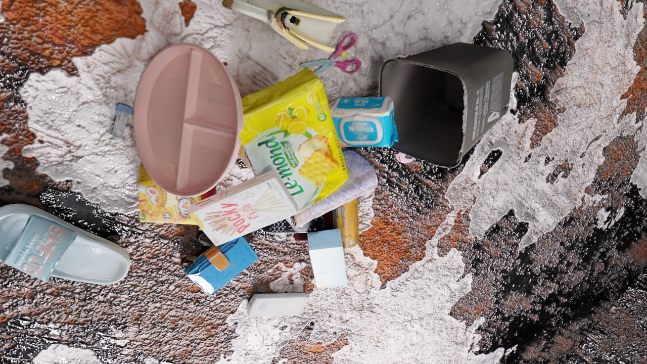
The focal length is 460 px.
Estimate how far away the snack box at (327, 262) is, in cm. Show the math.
Edge pixels: (323, 230), (331, 287)
True size ≈ 13.2 cm
Size in pixels = √((331 - 323)² + (287 - 230)²) = 58 px
Distance = focal length × true size / size in pixels = 460 × 13.2 / 58 = 104.7 cm
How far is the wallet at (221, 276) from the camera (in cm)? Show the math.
Edge pixels: (194, 282), (247, 242)
True size ≈ 13.7 cm
Size in pixels = √((247 - 194)² + (282 - 242)²) = 66 px
Distance = focal length × true size / size in pixels = 460 × 13.7 / 66 = 95.5 cm
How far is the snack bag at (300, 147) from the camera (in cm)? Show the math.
Edge pixels: (268, 86), (320, 200)
True size ≈ 21.0 cm
Size in pixels = √((320 - 268)² + (200 - 86)²) = 125 px
Distance = focal length × true size / size in pixels = 460 × 21.0 / 125 = 77.3 cm
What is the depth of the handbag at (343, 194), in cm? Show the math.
Edge pixels: (355, 152), (298, 225)
True size ≈ 18.7 cm
Size in pixels = √((355 - 298)² + (225 - 152)²) = 93 px
Distance = focal length × true size / size in pixels = 460 × 18.7 / 93 = 92.5 cm
